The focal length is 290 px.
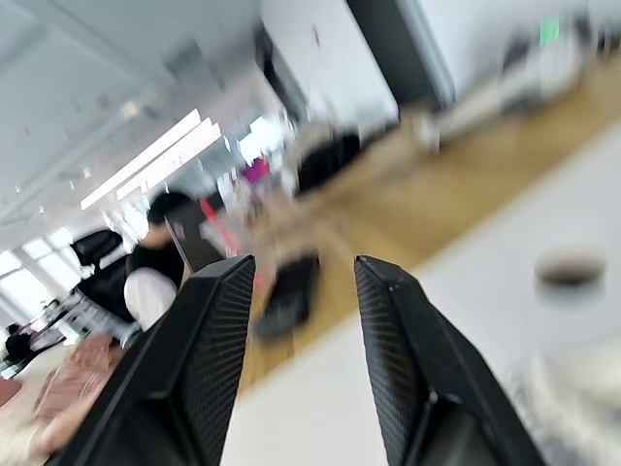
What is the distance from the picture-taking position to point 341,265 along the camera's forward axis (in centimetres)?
50.2

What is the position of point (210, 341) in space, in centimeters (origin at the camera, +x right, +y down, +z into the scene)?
(-2.2, 1.9, 6.2)

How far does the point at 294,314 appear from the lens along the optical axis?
0.41 metres

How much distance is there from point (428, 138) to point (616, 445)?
0.62 metres

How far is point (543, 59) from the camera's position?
0.49 meters

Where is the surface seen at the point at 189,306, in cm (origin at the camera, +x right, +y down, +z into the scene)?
(-2.7, 1.2, 6.4)

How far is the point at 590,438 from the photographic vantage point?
0.16m

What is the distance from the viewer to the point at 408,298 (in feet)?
0.22

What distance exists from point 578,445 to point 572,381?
0.128ft

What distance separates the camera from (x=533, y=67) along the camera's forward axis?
502 millimetres

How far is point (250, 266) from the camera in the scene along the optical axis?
0.09 metres

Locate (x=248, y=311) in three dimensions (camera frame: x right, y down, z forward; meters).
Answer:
(-0.019, 0.019, 0.089)

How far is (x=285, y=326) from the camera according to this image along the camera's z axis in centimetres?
40.8

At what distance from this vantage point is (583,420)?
0.17m
